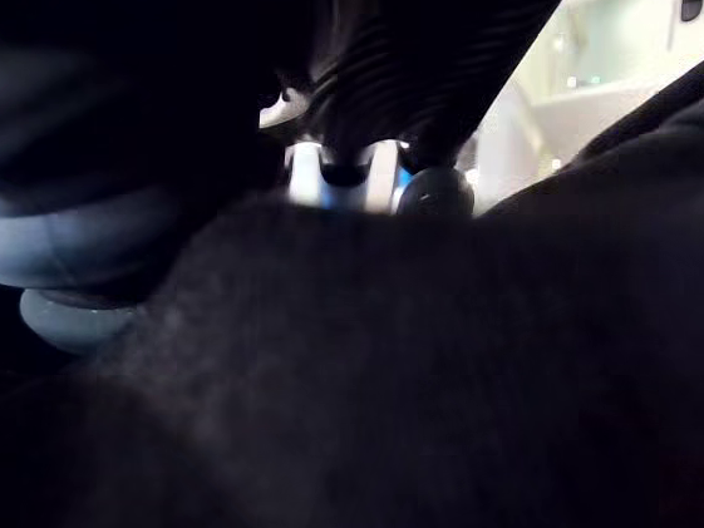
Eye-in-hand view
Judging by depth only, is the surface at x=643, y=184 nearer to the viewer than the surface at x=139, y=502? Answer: no
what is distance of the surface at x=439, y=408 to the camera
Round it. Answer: I'd say 5 cm.
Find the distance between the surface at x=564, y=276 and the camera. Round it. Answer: Depth: 6 cm.
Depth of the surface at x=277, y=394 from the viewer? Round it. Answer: Approximately 5 cm.
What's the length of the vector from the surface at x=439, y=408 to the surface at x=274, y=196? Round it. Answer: Somewhere around 4 cm.
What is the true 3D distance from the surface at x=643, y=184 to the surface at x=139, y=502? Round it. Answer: Around 9 cm.
